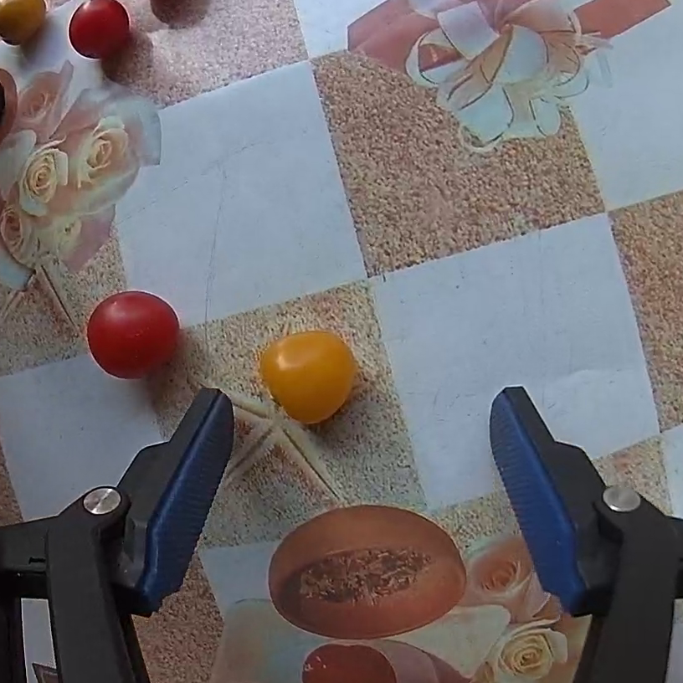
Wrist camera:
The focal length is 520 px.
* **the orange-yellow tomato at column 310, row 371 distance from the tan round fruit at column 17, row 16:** 15.6 centimetres.
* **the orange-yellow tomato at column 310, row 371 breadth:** 2.0 centimetres.
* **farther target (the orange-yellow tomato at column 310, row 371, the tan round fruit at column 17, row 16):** The tan round fruit.
